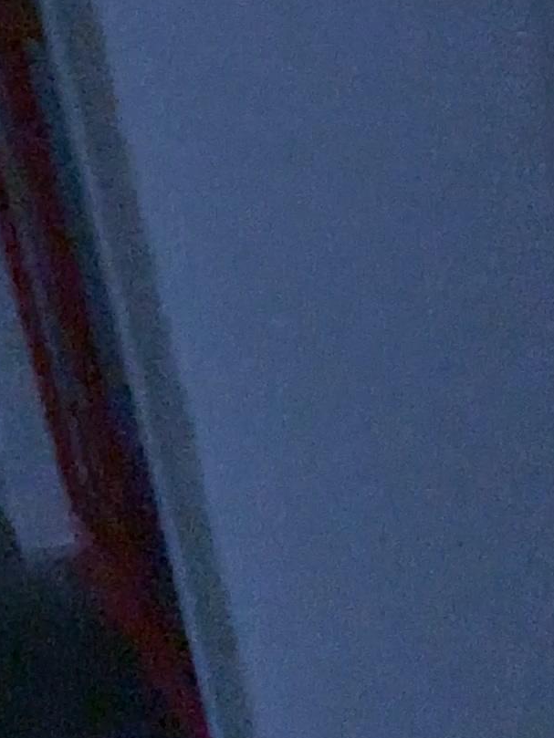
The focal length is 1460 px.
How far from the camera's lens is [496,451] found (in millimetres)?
765

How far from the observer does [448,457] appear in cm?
82

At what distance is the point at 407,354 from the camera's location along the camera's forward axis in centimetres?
83

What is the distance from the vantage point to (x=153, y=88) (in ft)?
3.68

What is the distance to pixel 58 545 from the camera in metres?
2.78

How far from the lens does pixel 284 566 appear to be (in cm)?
123

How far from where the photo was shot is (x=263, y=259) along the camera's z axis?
102 centimetres

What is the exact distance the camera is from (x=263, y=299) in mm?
1046
